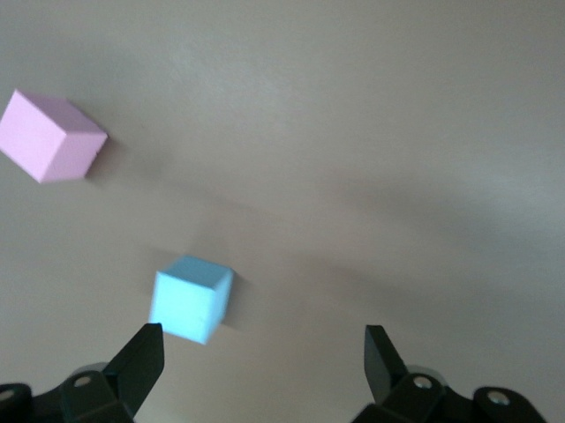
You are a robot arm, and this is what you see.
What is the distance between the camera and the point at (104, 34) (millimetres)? about 354 millimetres
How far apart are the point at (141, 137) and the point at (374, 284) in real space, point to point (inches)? about 11.7 inches
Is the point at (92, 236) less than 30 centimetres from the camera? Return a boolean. false
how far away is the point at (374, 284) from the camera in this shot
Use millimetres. about 364 millimetres
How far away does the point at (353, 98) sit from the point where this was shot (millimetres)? about 330 millimetres
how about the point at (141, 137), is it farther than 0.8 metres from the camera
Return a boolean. false
